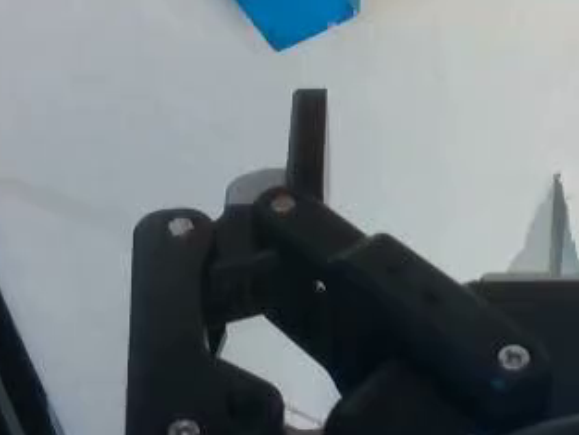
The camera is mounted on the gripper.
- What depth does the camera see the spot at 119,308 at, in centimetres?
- 81.1 cm
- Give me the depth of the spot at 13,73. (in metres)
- 0.669 m
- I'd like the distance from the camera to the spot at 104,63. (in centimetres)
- 65.9 cm
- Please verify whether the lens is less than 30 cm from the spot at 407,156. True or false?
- false
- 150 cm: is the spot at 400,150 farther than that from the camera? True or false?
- false
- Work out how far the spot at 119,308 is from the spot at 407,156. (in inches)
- 9.9 in
